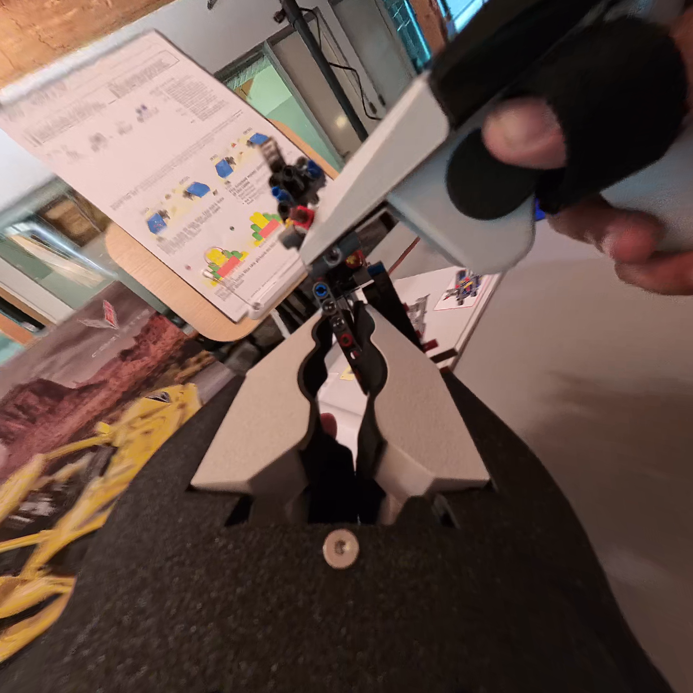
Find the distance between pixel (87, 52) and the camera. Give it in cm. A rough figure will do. 272 cm.
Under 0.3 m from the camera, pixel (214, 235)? Nope.
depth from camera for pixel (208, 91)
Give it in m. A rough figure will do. 0.47 m.
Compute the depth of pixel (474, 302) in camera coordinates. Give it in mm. 327 mm.
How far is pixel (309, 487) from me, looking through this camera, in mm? 174 mm.
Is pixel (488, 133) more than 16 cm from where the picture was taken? Nope.
